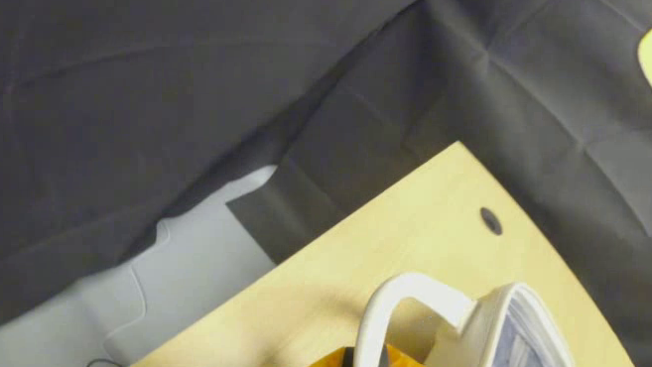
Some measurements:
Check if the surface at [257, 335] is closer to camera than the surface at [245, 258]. Yep
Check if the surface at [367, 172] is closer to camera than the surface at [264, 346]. Nope
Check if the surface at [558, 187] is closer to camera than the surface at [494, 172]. Yep
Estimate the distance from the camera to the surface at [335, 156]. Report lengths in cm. Approximately 121.8 centimeters.
